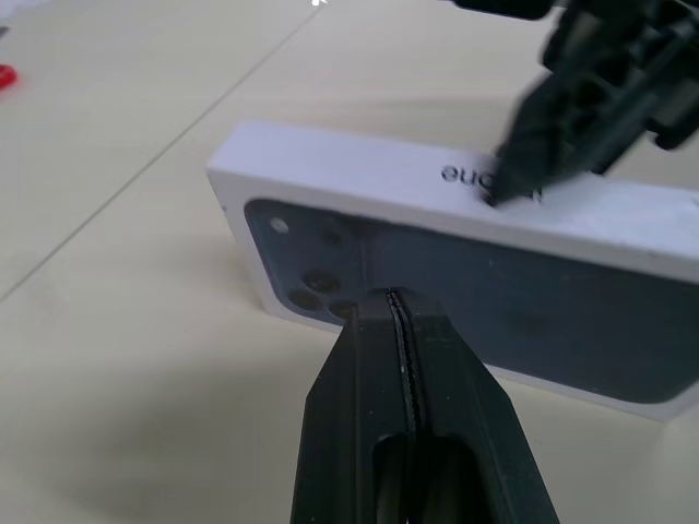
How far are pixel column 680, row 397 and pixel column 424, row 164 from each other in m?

0.113

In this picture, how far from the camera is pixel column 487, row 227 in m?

0.110

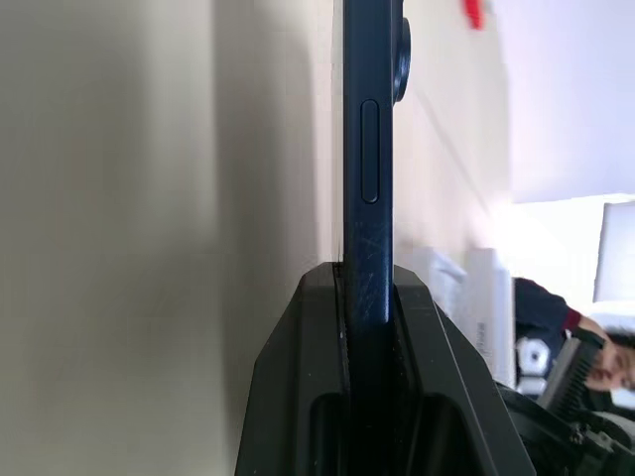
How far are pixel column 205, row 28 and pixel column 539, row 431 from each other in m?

0.209

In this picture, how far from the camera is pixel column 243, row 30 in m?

0.121

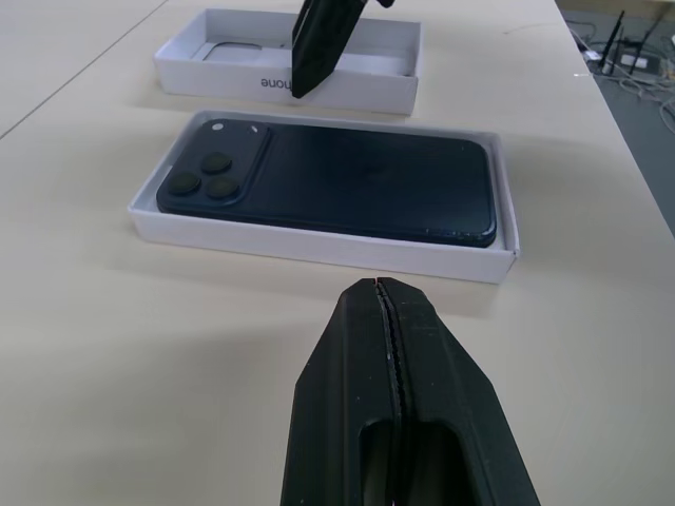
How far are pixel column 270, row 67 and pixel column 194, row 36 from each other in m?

0.096

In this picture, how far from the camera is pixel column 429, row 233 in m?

0.173

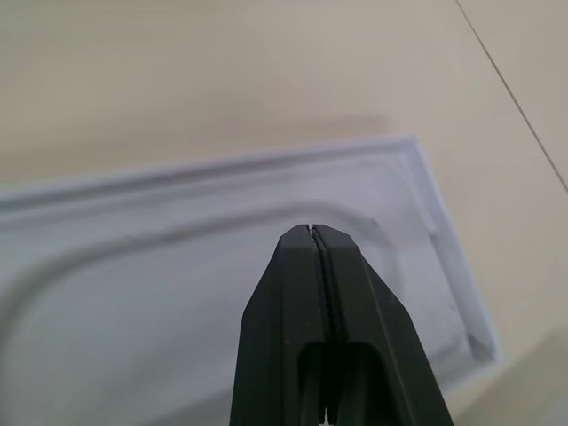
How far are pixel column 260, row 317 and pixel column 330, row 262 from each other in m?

0.018

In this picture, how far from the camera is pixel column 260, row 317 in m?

0.065

